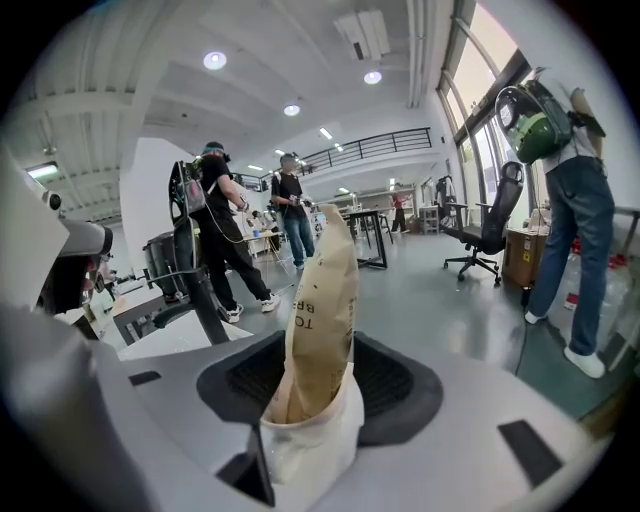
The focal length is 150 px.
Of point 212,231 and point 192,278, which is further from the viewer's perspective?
point 212,231

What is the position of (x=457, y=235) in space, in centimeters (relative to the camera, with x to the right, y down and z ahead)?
(136.9, -24.1, 118.1)

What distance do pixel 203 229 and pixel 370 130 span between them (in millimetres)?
6412

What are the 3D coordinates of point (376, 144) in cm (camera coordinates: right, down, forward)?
(207.6, -422.4, 453.7)

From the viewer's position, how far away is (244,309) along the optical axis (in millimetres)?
1380

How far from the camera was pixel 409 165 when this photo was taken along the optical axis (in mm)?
4309

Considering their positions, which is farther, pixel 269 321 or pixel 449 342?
pixel 269 321

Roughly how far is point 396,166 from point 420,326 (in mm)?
5529

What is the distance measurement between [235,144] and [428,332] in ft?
29.68

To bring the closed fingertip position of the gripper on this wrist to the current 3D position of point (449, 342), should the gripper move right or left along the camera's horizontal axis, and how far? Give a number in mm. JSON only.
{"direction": "right", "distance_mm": 723}

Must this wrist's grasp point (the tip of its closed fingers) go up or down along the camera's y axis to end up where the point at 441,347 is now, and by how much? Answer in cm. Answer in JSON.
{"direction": "down", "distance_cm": 41.5}

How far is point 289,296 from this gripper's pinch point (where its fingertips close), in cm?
148.2

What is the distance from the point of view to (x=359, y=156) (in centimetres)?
493.5

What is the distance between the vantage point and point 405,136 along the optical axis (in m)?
3.95

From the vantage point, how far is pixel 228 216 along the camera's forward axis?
105.8 cm

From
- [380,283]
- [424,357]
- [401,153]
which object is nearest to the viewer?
[424,357]

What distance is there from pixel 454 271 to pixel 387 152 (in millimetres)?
5014

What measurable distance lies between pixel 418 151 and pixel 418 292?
531.6 centimetres

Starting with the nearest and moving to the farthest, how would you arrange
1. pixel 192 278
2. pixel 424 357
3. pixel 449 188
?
1. pixel 192 278
2. pixel 424 357
3. pixel 449 188

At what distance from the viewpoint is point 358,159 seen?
4819mm

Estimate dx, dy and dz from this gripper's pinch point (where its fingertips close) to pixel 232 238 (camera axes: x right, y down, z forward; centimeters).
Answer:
(-67.4, -21.9, 96.8)

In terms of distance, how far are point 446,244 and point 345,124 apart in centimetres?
570.5

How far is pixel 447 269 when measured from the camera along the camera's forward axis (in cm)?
142.2

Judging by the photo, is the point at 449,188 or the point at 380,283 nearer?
the point at 380,283

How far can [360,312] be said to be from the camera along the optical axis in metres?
1.07

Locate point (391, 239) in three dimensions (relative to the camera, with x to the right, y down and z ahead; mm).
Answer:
(1620, -456, 3199)

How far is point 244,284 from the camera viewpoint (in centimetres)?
213.5
